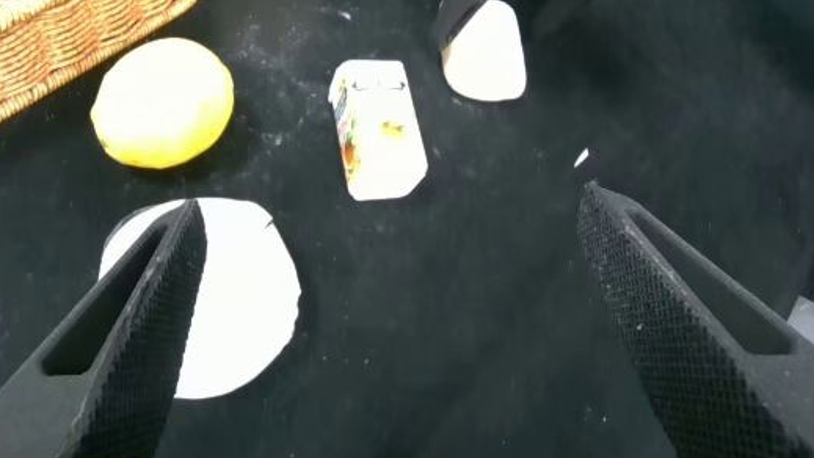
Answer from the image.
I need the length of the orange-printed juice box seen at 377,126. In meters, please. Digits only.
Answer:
0.09
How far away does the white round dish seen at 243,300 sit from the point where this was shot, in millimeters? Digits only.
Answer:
264
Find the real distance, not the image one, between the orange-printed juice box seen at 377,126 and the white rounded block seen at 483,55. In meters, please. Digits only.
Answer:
0.13
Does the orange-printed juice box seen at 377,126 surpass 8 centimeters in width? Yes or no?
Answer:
no
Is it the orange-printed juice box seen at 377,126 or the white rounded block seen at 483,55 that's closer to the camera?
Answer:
orange-printed juice box
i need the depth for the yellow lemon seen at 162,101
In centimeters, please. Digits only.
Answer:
27
